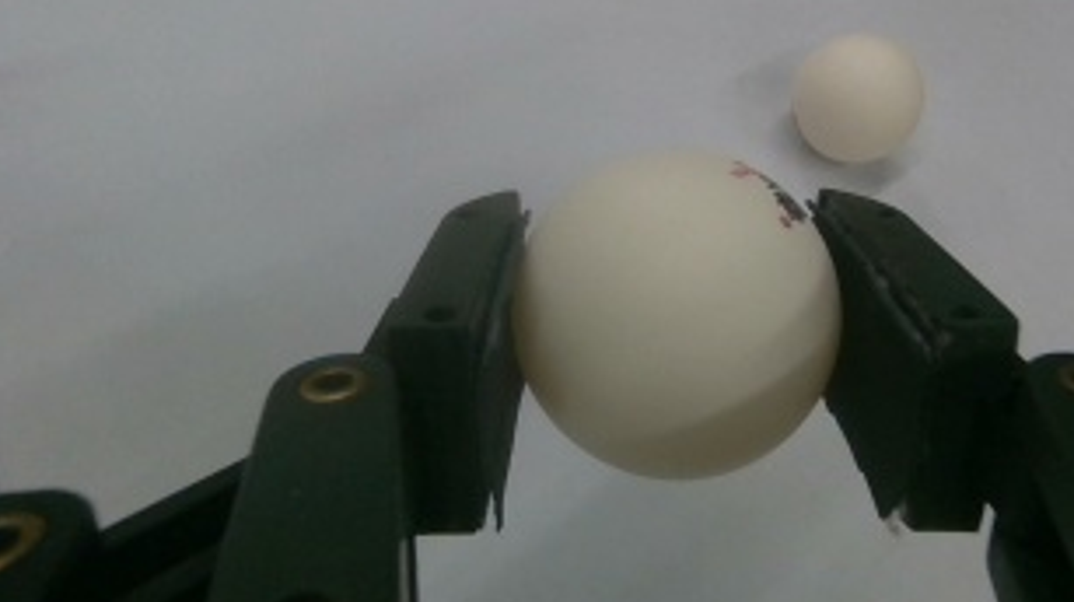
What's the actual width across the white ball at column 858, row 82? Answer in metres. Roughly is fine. 0.04
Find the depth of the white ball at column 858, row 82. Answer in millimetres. 218
